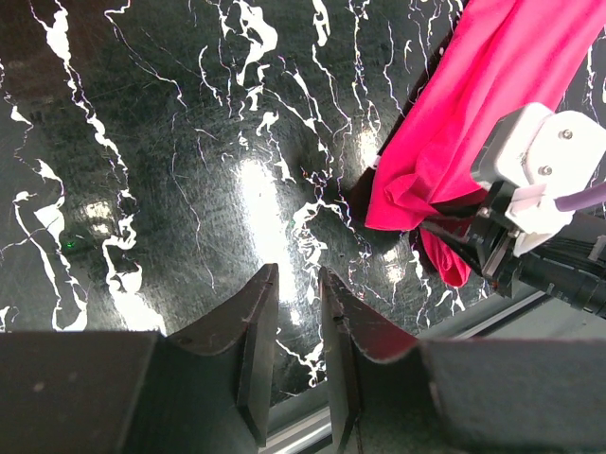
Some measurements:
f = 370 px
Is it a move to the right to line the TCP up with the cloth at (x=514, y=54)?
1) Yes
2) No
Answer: 1) Yes
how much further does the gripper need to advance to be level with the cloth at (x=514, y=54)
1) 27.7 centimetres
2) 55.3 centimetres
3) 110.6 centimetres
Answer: 1) 27.7 centimetres
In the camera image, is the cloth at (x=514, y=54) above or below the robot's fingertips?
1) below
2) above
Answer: 2) above
